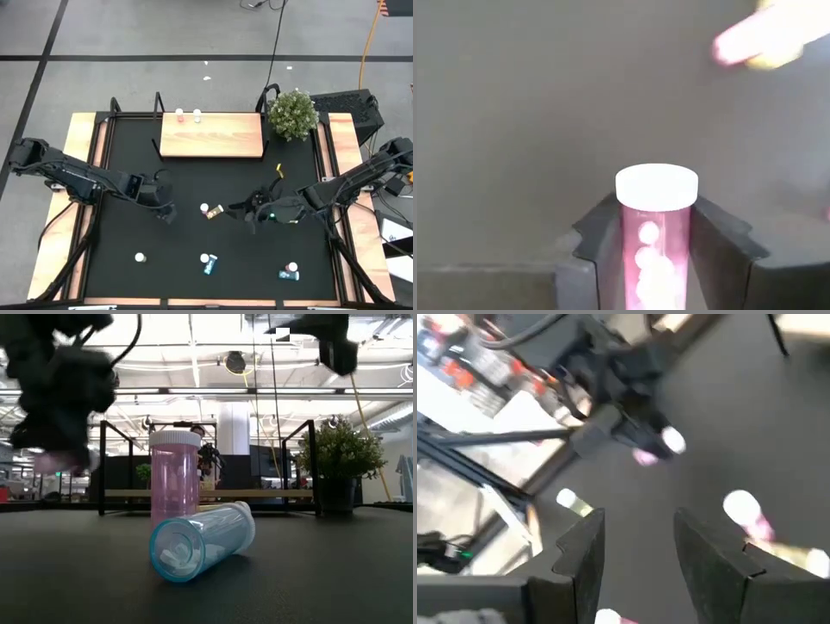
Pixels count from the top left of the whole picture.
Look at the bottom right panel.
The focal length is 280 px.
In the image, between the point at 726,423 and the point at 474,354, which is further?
the point at 474,354

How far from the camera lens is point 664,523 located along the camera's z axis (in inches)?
14.46

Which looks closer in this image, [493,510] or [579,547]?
[579,547]

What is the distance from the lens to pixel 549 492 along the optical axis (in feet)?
1.964

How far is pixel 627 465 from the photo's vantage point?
19.03 inches

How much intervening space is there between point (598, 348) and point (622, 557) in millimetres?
264

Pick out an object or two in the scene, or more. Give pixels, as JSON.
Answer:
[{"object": "yellow bottle", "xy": [791, 559]}]

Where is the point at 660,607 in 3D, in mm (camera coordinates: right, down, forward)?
(40, 154, 308)

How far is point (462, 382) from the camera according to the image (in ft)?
7.313

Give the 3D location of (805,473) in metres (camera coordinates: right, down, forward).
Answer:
(0.187, 0.005, 0.292)

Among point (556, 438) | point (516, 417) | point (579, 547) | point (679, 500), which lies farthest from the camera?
point (516, 417)

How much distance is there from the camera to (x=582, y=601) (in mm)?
65

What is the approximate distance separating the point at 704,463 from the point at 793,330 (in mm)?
196

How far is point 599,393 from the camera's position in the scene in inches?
11.71

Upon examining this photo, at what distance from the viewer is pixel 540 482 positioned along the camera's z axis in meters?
0.622

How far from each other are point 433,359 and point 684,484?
246.8cm

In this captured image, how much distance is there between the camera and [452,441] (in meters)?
0.502

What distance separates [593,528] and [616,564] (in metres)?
0.318
